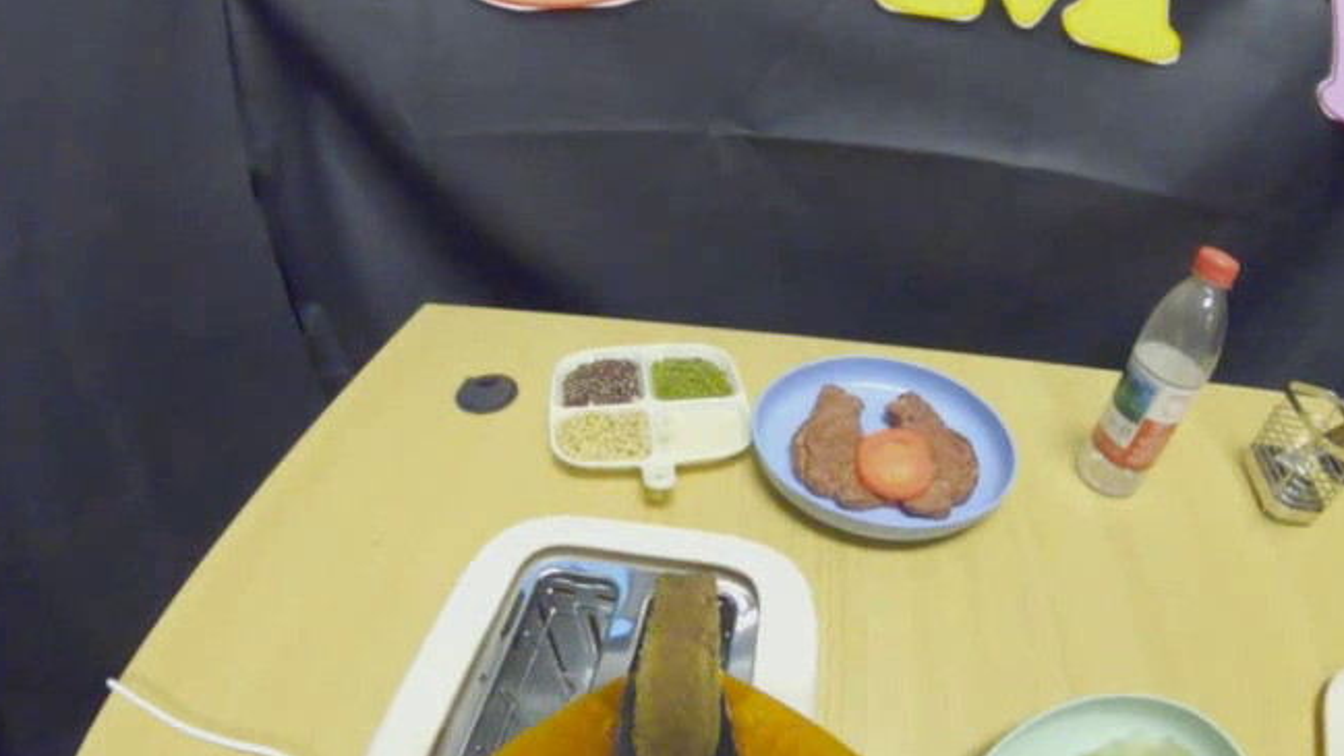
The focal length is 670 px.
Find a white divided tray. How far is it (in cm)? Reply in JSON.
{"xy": [655, 413], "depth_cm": 51.2}
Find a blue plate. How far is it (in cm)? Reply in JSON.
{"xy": [881, 448], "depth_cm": 47.2}
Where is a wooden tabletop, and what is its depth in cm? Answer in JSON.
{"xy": [1001, 607], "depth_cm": 37.4}
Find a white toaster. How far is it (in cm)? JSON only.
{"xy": [442, 670], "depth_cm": 16.6}
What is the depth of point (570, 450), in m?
0.471
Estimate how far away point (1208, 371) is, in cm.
37.8
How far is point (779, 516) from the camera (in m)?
0.450
